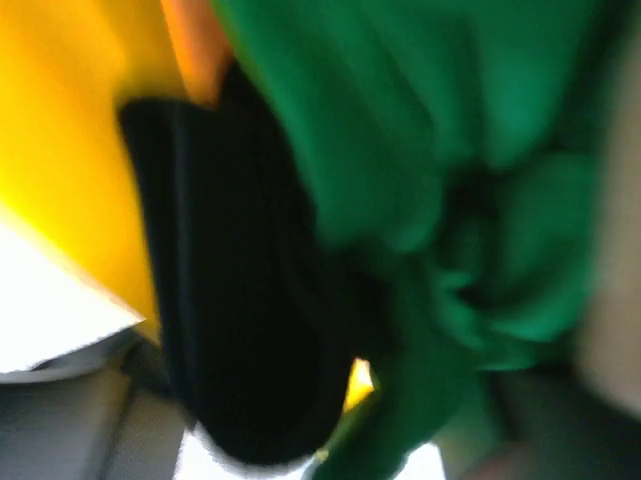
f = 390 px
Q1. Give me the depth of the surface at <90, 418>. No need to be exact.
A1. about 7 cm

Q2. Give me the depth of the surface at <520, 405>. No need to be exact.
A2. about 7 cm

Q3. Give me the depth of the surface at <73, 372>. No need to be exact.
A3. about 7 cm

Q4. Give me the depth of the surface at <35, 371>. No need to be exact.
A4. about 7 cm

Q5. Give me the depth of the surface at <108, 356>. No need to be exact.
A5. about 8 cm

